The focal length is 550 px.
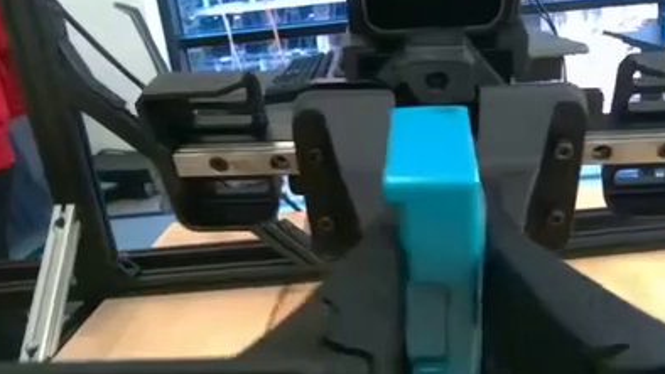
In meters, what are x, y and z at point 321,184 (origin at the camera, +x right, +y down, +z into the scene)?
(-0.002, -0.001, 0.153)

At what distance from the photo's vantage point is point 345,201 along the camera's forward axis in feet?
0.490

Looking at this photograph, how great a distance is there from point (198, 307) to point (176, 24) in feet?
10.315

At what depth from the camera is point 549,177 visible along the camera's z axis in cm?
14.7

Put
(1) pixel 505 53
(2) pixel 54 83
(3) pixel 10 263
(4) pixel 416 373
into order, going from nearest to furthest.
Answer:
1. (4) pixel 416 373
2. (1) pixel 505 53
3. (2) pixel 54 83
4. (3) pixel 10 263

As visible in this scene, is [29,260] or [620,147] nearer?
[620,147]

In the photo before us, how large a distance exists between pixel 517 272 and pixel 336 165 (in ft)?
0.242

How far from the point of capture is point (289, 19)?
328.7 centimetres

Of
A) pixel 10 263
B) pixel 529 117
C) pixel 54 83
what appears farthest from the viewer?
pixel 10 263

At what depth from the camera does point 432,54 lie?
0.159 meters

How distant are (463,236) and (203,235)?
625 millimetres

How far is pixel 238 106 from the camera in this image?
17.7cm

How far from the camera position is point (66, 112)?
0.522 metres

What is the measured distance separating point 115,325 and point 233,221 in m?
0.403

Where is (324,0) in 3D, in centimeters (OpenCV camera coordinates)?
(-4.0, -111.2, 321.4)

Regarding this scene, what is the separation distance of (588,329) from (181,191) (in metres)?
0.149

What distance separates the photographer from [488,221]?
10.2 centimetres

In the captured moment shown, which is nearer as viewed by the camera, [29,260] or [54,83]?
[54,83]

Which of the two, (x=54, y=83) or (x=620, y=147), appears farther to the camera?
(x=54, y=83)

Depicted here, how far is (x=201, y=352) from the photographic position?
0.481 m

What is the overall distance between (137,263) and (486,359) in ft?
1.887

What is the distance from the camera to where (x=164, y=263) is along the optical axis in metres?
0.613

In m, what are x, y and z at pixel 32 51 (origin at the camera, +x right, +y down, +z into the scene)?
(-0.260, -0.120, 0.502)
